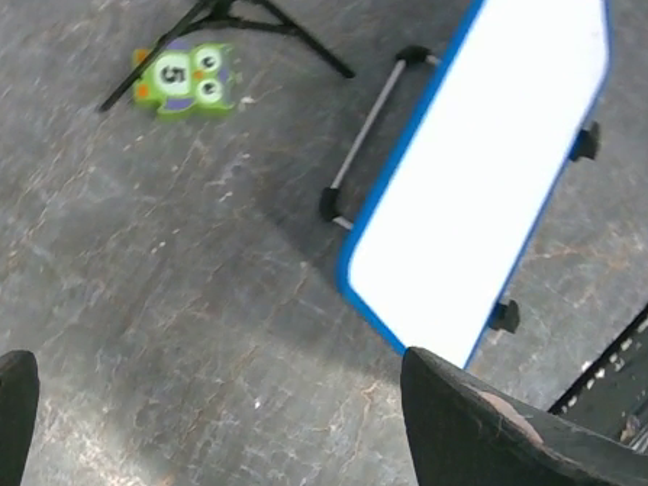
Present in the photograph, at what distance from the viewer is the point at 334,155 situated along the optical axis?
1.586ft

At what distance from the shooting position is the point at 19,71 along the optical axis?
1.377ft

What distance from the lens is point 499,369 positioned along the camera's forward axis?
0.50 metres

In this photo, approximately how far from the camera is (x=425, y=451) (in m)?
0.13

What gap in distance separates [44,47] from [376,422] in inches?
14.23

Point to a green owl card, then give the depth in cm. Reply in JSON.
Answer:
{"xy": [183, 79], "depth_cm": 43.7}

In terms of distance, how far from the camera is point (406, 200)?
0.33 metres

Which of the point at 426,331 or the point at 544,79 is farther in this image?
the point at 544,79

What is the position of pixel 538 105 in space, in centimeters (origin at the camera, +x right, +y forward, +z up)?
(13.5, 43.7, 8.8)

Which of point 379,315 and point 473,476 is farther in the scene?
point 379,315

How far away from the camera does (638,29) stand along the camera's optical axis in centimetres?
58.3

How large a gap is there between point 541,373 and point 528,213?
0.13 m

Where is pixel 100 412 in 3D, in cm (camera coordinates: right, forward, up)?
(-15.3, 40.6, -11.6)

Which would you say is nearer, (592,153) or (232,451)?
(232,451)

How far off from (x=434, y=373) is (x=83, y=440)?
0.34 m

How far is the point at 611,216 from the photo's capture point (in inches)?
21.64

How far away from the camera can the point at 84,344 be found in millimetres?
408

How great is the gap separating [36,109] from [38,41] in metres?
0.05
